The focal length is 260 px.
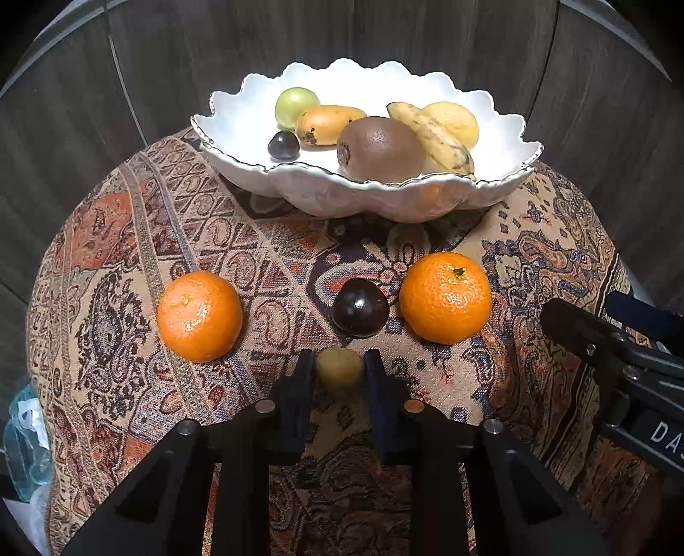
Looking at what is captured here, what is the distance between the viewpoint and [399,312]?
14.0cm

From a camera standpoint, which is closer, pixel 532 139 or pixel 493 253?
pixel 493 253

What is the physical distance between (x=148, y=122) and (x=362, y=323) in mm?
437

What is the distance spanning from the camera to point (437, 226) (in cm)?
17.4

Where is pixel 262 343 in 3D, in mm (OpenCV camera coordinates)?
(-40, 28, 132)

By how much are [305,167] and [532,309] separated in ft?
0.524

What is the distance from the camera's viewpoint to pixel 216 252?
16.2 centimetres

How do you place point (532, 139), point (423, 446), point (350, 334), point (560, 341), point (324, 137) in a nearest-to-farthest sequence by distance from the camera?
point (423, 446) → point (560, 341) → point (350, 334) → point (324, 137) → point (532, 139)

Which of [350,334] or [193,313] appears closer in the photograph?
[193,313]

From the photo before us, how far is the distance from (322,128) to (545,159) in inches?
13.35

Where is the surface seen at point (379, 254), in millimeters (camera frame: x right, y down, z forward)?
(25, -22, 159)

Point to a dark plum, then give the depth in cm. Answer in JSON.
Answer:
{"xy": [360, 307], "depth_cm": 12.2}

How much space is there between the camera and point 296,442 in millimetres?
67

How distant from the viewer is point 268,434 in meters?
0.070

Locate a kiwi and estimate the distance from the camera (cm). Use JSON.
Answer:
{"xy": [378, 148], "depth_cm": 14.8}

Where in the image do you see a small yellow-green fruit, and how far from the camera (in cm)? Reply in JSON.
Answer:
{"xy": [339, 369], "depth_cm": 10.8}

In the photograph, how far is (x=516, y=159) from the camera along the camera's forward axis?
0.148 metres

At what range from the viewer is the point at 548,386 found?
0.112 m

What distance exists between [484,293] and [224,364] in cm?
13.4

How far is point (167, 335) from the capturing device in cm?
10.1

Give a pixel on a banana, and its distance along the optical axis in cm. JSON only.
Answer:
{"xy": [434, 135], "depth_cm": 16.2}
